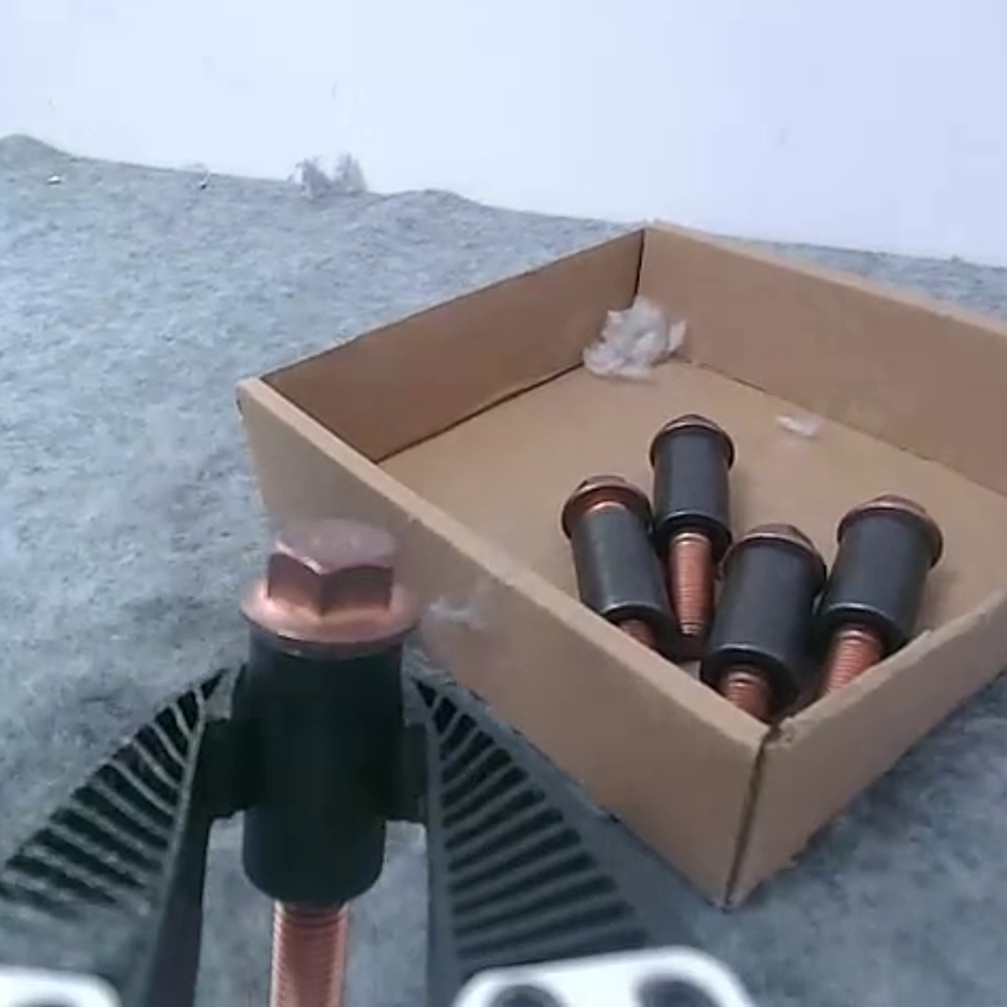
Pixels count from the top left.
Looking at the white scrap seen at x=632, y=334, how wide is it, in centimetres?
Approximately 2.1cm

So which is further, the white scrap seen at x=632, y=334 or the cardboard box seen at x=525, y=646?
The white scrap

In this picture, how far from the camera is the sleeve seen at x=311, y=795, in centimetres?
Approximately 11.2cm

